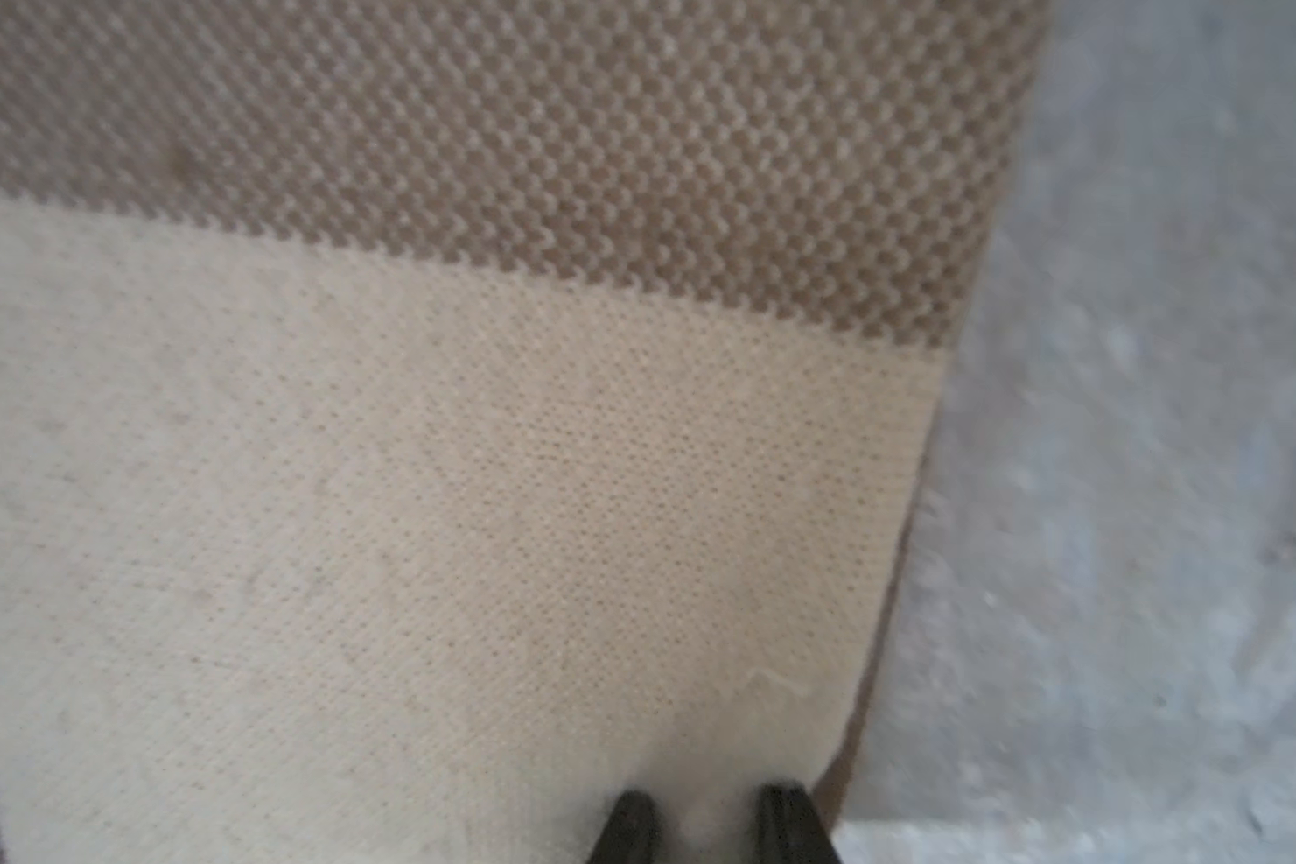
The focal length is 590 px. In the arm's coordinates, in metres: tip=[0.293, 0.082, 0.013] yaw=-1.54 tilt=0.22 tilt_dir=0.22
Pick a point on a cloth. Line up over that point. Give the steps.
Cloth: at (432, 258)
Where the gripper would land: (718, 794)
Error right in the image ≈ -0.034 m
Error up in the image ≈ 0.077 m
Image right, in the arm's axes = (cos(yaw), sin(yaw)) = (cos(-1.54), sin(-1.54)) = (0.031, -1.000)
Image up, in the arm's axes = (-sin(yaw), cos(yaw)) = (1.000, 0.031)
Move = error right × image right + error up × image up = -0.034 × (0.031, -1.000) + 0.077 × (1.000, 0.031) = (0.076, 0.036) m
Goal = tip + move = (0.293, 0.082) + (0.076, 0.036) = (0.369, 0.118) m
Distance to move = √(0.076² + 0.036²) = 0.084 m
Lined up before moving (within 0.02 m)? 0.084 ≥ 0.02, so no
